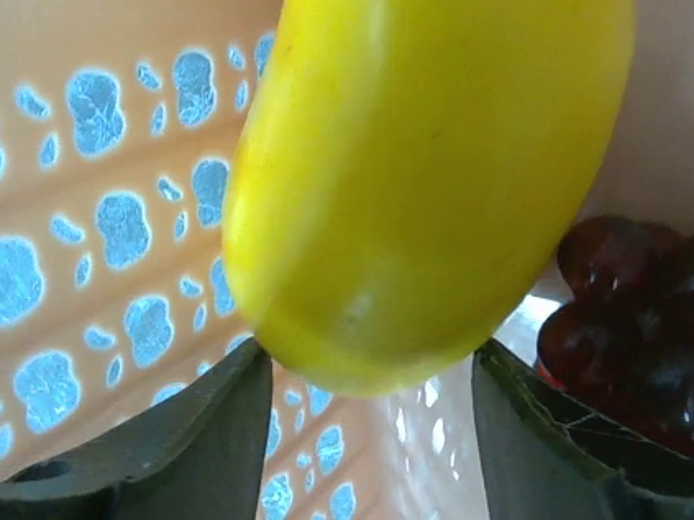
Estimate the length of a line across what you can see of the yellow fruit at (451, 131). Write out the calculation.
Physical span ≈ 6.4 cm
Edges: (265, 81), (596, 170)
Span in the image = √((596 − 265)² + (170 − 81)²) = 343 px
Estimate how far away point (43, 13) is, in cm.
10.3
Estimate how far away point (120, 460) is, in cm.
8.0
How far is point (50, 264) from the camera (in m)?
0.113
